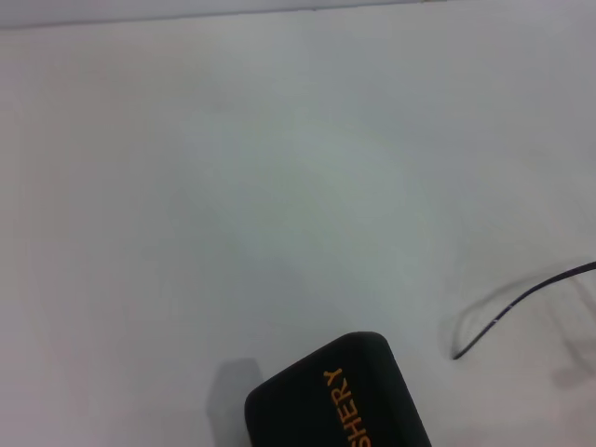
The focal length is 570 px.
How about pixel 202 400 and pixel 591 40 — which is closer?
pixel 202 400

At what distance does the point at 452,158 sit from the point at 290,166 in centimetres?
13.5

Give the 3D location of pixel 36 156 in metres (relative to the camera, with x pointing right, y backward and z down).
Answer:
(-0.128, -0.287, -0.035)

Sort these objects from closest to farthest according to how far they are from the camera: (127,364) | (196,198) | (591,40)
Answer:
(127,364) → (196,198) → (591,40)

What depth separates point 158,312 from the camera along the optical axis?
0.265 meters

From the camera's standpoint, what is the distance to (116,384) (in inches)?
9.49

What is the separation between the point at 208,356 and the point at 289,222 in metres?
0.096

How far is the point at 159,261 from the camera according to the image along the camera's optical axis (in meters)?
0.280

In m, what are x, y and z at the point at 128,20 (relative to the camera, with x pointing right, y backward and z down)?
(-0.105, -0.371, -0.133)

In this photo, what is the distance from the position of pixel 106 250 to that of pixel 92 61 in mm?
129

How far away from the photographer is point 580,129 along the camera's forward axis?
0.504 metres

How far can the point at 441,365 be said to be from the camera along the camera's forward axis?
0.309 metres

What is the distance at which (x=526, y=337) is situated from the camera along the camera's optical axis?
1.129 ft

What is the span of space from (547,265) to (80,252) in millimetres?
297

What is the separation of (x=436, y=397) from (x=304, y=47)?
0.262 metres

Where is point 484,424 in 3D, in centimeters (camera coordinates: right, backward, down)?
(10.1, -29.9, 10.4)

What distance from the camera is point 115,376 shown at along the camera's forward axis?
24.3cm

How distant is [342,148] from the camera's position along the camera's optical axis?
37.6cm

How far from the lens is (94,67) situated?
33.5 cm

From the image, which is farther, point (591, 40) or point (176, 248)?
point (591, 40)

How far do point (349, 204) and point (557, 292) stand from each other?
152 millimetres

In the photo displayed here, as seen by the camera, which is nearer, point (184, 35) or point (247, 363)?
point (247, 363)

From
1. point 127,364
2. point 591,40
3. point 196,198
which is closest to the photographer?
point 127,364
